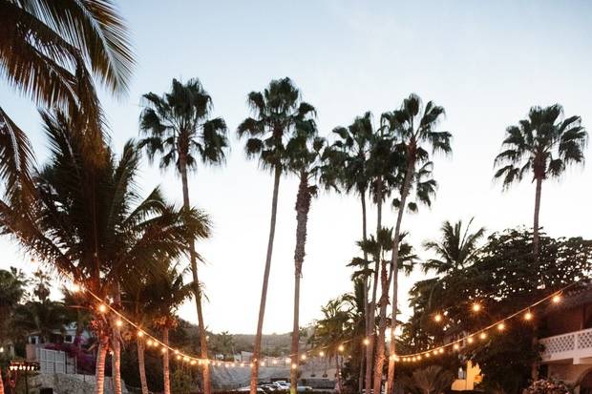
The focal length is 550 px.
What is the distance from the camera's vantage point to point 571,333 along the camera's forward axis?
21.3 m

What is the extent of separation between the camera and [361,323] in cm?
3497

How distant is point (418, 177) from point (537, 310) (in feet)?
26.4

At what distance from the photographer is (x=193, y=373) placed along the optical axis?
142 feet

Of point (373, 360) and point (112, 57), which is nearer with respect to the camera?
point (112, 57)

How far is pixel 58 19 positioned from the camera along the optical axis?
19.5 feet

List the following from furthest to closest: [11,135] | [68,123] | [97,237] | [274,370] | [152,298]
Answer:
[274,370] > [152,298] > [97,237] > [68,123] > [11,135]

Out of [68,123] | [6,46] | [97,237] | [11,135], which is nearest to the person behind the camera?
[6,46]

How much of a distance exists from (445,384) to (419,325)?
19.4 feet

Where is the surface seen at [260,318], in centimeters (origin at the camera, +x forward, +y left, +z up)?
(2330, 150, -510)

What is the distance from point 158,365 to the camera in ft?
134

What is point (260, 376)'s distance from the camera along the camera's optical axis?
256ft

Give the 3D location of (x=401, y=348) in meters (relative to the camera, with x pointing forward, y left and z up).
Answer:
(36.50, -6.95, -10.00)

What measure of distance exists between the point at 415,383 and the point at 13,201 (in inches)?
876

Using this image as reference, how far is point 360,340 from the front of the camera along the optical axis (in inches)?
1328

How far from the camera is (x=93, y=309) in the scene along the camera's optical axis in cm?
1179

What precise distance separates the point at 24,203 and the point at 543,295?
20288mm

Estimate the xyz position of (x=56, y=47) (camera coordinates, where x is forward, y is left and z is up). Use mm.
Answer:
(6410, 2766, 1733)

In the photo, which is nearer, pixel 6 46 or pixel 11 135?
pixel 6 46

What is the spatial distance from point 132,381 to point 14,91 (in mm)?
36313

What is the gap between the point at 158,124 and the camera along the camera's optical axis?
23.4m

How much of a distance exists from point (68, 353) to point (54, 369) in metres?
7.47
